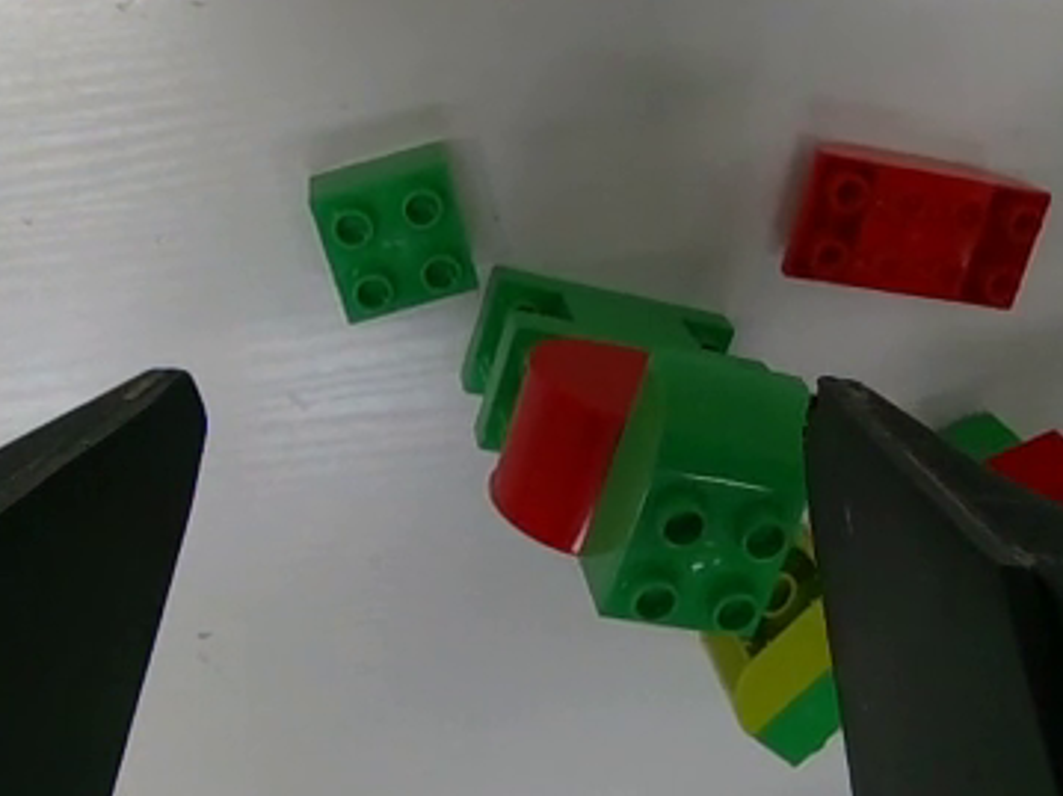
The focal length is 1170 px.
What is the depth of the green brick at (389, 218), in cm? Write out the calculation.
Real size ≈ 3.4 cm
Endpoints: (374, 162), (413, 305)
Size in the image = √((413 − 374)² + (305 − 162)²) = 148 px
Depth = focal length × real size / size in the image = 1170 × 3.4 / 148 = 26.9 cm
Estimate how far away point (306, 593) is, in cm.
31.3
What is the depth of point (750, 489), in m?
0.207
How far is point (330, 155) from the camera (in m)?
0.272
